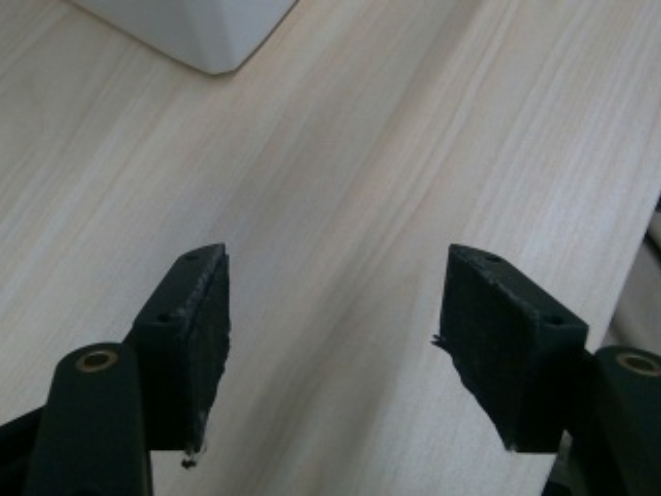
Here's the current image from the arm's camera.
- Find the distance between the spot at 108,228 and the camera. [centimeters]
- around 17.0 cm
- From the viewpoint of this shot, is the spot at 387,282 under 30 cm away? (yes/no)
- yes
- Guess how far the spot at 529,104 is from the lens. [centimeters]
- around 19.2 cm
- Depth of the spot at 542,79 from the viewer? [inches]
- around 7.7 in
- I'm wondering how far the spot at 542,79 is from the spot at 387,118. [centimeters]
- around 6.9 cm
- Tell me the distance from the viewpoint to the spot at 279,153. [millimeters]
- around 181 mm
